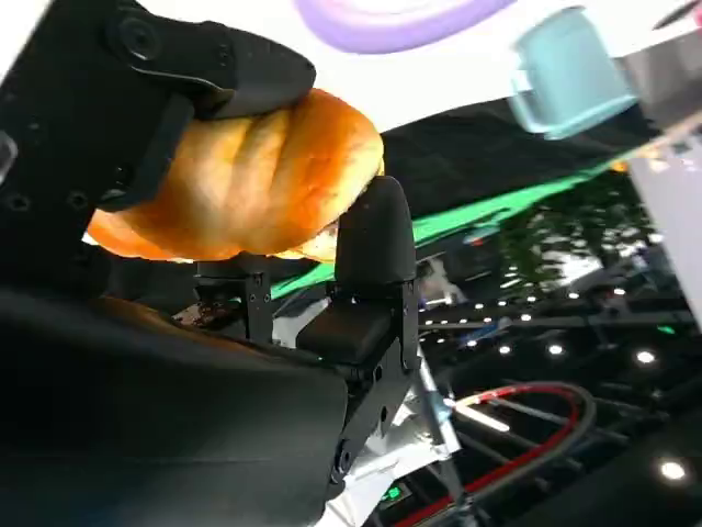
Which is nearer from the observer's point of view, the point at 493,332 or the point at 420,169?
the point at 420,169

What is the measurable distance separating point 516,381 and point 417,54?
217.30 inches

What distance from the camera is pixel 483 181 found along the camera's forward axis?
871mm

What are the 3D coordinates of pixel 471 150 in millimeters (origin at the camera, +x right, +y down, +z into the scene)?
(241, -235, 865)

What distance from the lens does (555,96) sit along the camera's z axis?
14.86 inches

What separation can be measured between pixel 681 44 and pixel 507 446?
171.85 inches

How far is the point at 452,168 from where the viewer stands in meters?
0.856

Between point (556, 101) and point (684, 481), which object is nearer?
point (556, 101)

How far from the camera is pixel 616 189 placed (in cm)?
374.6

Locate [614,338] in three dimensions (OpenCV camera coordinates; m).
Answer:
(2.832, 0.770, 4.590)

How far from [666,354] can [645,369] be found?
0.241 m

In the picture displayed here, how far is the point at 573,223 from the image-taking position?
395.4 cm

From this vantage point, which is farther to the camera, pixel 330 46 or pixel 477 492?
pixel 477 492

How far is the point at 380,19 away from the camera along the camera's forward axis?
0.254 m

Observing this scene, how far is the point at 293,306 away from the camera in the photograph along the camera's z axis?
1123mm

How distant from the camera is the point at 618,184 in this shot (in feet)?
12.249

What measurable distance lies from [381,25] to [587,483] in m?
4.365
